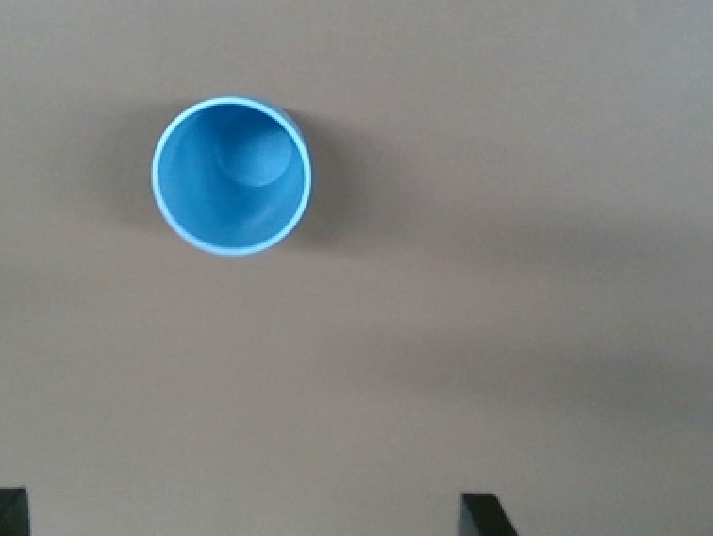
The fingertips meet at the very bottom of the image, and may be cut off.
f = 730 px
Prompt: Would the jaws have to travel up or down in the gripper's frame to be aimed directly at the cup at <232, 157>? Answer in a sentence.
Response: To aim directly at the cup at <232, 157>, the end effector must shift, in its own frame, up.

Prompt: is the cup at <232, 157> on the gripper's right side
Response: no

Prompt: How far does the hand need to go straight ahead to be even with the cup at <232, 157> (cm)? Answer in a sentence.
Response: The approach depth from the fingertips to the cup at <232, 157> is about 30.6 cm.

